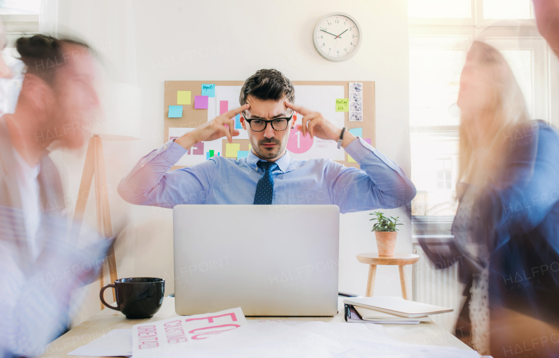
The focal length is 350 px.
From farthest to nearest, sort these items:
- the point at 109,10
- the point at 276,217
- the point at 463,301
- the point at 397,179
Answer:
1. the point at 397,179
2. the point at 109,10
3. the point at 276,217
4. the point at 463,301

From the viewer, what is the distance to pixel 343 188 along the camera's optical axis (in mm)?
1769

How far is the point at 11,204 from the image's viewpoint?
0.45m

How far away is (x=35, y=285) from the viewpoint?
528 mm

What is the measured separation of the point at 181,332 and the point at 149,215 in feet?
6.57

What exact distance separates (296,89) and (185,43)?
35.1 inches

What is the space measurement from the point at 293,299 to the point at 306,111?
95 centimetres

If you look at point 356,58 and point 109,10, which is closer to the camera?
point 109,10

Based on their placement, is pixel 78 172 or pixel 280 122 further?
pixel 280 122

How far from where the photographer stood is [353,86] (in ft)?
8.64

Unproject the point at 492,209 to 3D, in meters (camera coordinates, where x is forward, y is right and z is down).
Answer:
(0.31, 0.18, 0.03)

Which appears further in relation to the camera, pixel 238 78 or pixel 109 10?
pixel 238 78

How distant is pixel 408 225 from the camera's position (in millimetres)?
2586

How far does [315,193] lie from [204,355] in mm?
1243

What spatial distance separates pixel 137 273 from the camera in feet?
8.00

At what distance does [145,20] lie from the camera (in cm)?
255

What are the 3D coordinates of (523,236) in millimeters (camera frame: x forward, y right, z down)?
(284, 189, 45)

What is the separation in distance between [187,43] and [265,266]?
2282 mm

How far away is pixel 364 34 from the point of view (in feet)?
8.72

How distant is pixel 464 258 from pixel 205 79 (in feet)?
8.19

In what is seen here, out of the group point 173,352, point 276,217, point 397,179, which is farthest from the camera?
point 397,179

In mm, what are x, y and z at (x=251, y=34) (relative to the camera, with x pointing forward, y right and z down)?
(2610, -212, -1074)

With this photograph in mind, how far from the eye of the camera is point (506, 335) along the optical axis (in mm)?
316
